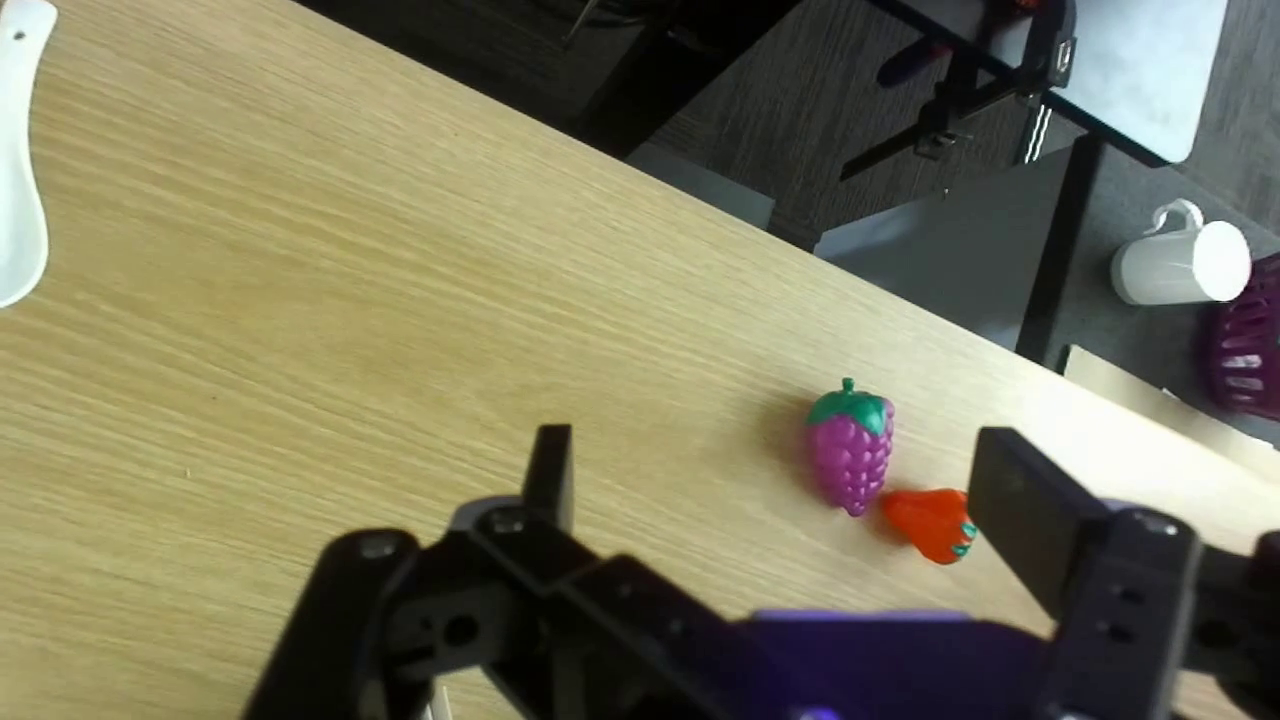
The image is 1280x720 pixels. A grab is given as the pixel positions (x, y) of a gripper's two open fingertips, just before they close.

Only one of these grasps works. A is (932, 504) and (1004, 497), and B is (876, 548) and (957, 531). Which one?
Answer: B

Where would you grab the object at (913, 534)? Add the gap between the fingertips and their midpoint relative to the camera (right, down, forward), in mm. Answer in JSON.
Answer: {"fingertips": [[867, 529], [961, 522]], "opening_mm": 69, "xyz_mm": [167, 98, 443]}

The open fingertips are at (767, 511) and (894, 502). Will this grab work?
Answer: No

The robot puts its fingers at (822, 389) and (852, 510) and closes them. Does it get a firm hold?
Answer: No

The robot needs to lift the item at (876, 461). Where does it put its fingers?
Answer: [[771, 463], [900, 451]]

